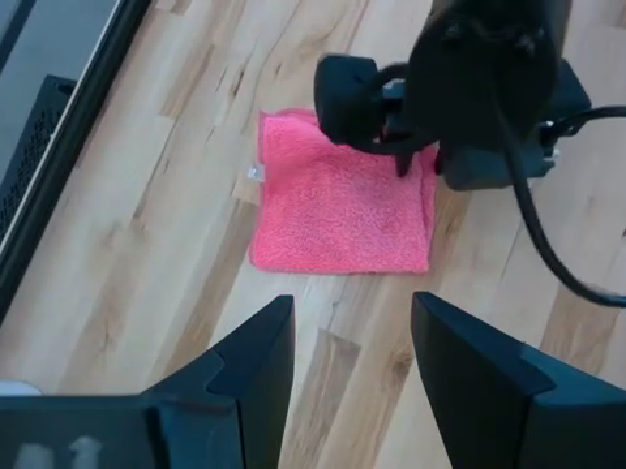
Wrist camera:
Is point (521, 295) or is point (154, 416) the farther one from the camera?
point (521, 295)
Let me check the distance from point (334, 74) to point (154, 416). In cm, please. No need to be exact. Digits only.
27
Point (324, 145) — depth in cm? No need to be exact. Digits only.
38
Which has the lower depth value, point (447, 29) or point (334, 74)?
point (447, 29)
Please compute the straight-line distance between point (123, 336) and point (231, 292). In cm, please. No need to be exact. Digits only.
12
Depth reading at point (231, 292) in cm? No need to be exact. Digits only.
40
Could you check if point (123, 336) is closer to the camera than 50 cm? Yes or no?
yes
